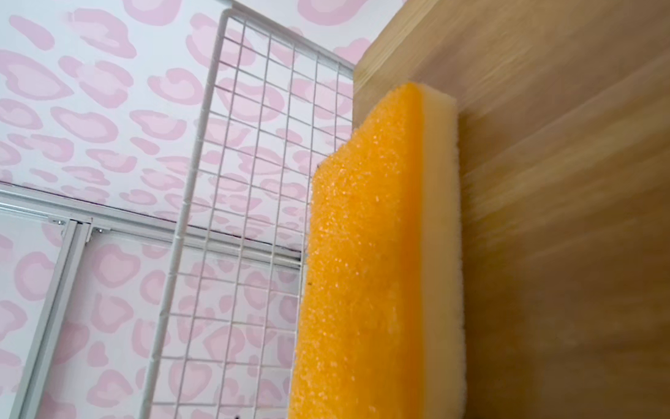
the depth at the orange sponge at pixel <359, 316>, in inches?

4.8 in.

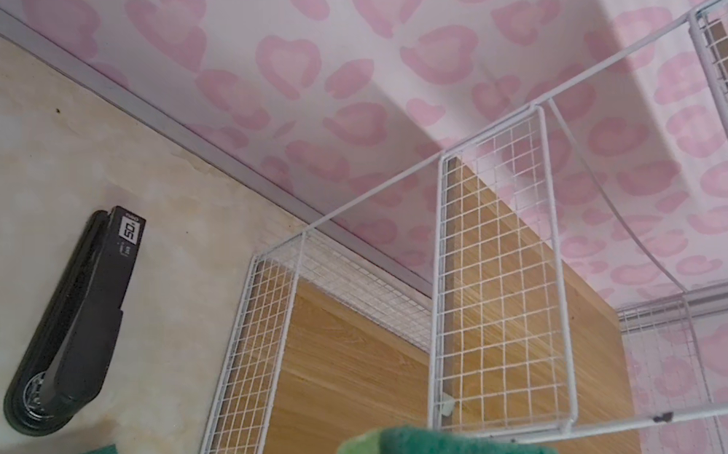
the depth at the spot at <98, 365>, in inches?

12.6 in.

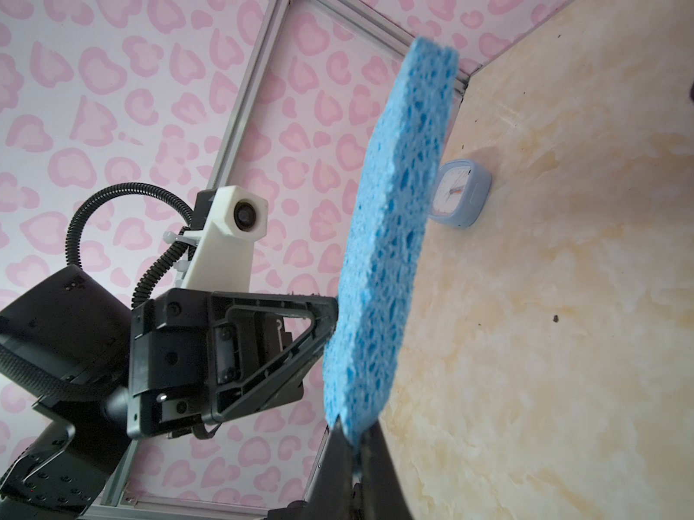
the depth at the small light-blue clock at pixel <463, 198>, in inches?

15.8 in.

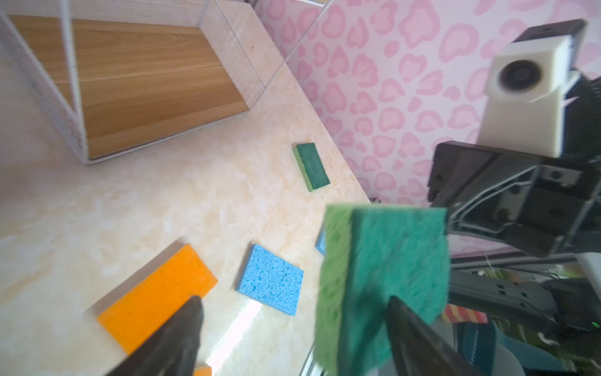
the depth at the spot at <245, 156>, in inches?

17.2 in.

